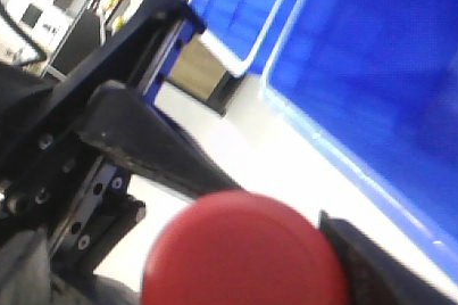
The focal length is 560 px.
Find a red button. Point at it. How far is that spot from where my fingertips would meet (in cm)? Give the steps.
Where the fingertips would meet: at (184, 266), depth ≈ 11.7 cm
Red button: at (246, 296), depth ≈ 10.0 cm
Ahead = object depth - fingertip depth = 10.0 - 11.7 = -1.7 cm
Right of the fingertips ≈ 1.0 cm
Down from the fingertips ≈ 0.1 cm
Straight-line distance = √(ahead² + right² + down²) = √((-1.7)² + 1.0² + 0.1²) = 2.0 cm
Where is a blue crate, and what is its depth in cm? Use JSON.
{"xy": [405, 79], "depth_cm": 52.2}
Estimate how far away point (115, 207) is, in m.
0.217
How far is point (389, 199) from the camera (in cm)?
29.2
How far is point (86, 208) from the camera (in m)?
0.198
